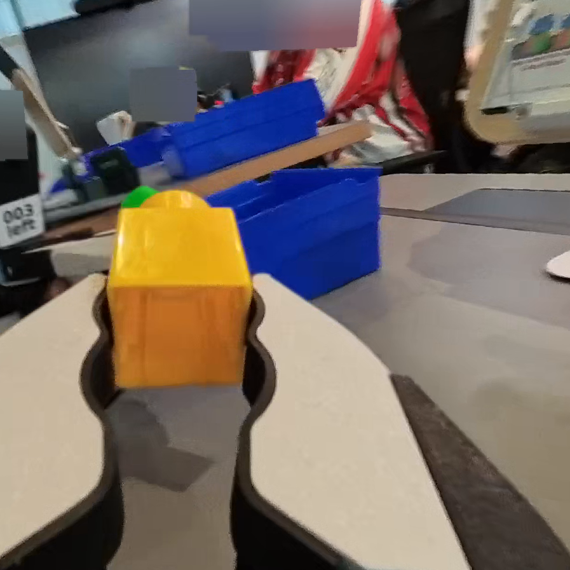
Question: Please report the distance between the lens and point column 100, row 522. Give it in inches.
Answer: around 2.6 in

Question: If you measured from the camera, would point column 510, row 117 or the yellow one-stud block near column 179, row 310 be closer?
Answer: the yellow one-stud block near column 179, row 310

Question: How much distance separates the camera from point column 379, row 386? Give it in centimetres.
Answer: around 9.5 cm

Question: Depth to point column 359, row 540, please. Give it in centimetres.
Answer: around 6.7 cm

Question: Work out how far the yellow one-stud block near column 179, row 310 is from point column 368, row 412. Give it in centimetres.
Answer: around 4.7 cm

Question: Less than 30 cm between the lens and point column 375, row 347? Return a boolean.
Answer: false

